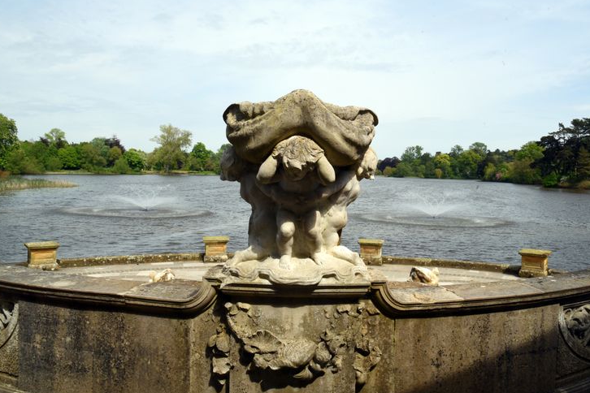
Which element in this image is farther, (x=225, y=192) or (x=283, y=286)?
(x=225, y=192)

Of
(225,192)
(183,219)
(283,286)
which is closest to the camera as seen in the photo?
(283,286)

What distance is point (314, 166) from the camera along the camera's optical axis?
3.54 metres

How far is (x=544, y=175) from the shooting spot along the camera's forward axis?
7975 centimetres

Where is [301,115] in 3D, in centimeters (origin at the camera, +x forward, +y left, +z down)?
(338, -5, -55)

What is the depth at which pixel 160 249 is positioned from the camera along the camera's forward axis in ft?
64.2

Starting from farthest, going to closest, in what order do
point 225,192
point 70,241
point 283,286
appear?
1. point 225,192
2. point 70,241
3. point 283,286

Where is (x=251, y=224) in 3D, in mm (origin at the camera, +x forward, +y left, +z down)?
(3990, 351, 226)

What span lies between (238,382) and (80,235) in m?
22.2

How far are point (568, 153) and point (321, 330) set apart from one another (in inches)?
3018

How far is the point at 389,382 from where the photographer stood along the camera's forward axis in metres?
3.73

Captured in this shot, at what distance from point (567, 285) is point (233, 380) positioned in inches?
112

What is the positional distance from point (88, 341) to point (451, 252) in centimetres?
1818

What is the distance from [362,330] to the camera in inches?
144

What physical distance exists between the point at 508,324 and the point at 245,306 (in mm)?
2060

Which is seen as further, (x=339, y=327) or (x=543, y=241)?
(x=543, y=241)

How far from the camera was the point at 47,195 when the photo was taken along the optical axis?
45757mm

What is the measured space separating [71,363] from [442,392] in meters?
2.85

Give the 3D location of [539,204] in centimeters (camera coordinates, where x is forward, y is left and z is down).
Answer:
(4817, -2355, 75)

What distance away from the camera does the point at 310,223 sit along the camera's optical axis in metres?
3.80

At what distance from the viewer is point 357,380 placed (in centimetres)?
367

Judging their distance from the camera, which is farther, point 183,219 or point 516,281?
point 183,219

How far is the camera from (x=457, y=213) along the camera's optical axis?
36.6 meters
